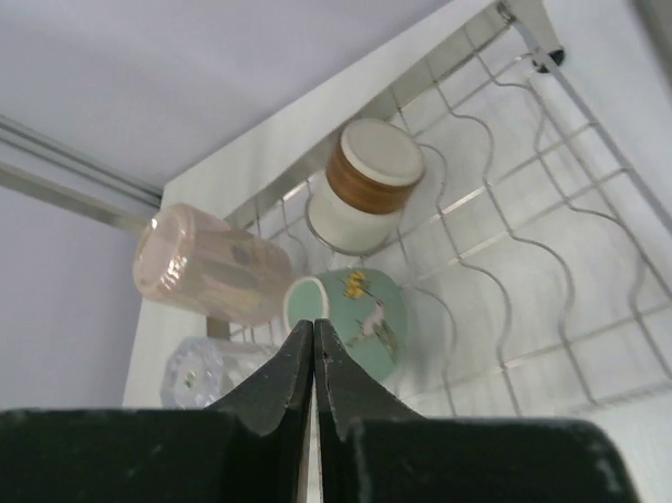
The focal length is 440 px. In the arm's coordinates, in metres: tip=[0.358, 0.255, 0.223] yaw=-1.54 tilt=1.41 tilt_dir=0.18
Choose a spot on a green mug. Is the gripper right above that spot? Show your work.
Green mug: at (362, 303)
Where the gripper would land: (521, 407)
Gap right in the picture ~ -0.067 m
Gap up in the picture ~ 0.067 m
Picture right, in the arm's axes = (cos(yaw), sin(yaw)) = (cos(-1.54), sin(-1.54)) = (0.031, -1.000)
Picture up, in the arm's axes = (-sin(yaw), cos(yaw)) = (1.000, 0.031)
Move = gap right * picture right + gap up * picture up = -0.067 * (0.031, -1.000) + 0.067 * (1.000, 0.031) = (0.065, 0.069) m
Target = tip + move = (0.358, 0.255) + (0.065, 0.069) = (0.423, 0.324) m
Distance to move = sqrt(0.065**2 + 0.069**2) = 0.095 m
Lined up (within 0.02 m)? 0.095 >= 0.02, so no
